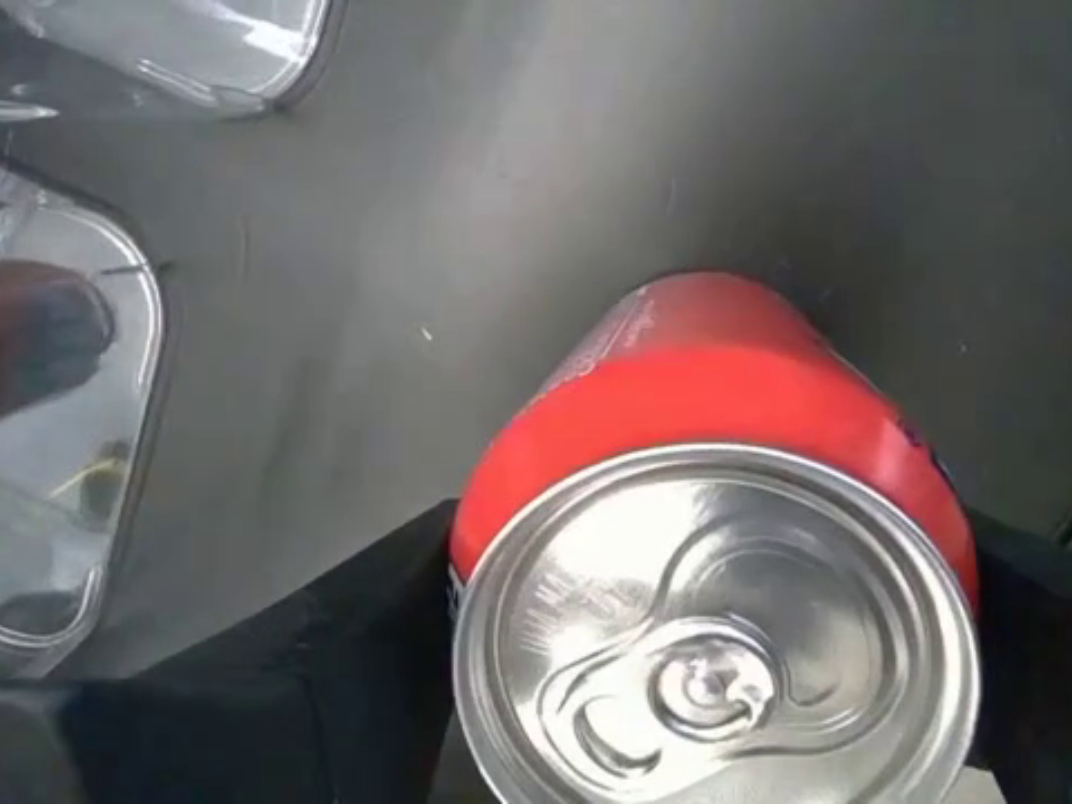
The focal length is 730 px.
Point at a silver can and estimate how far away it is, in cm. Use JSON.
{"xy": [715, 633], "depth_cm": 7.1}
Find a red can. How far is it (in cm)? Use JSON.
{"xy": [704, 365], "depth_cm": 7.4}
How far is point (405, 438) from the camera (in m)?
0.201
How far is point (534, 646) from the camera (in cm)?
7.5
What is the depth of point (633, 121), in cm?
17.4
